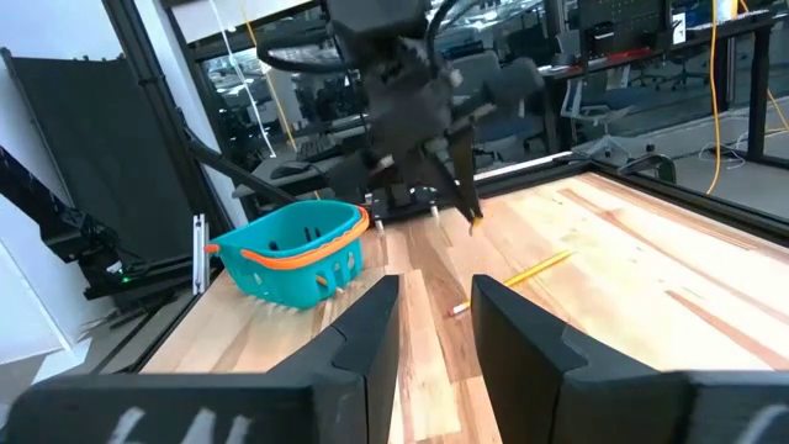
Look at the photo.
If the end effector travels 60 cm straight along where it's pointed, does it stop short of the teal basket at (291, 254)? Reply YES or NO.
NO
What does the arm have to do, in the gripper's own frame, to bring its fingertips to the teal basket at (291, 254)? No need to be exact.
14 cm to the left, 14 cm down, 33 cm forward
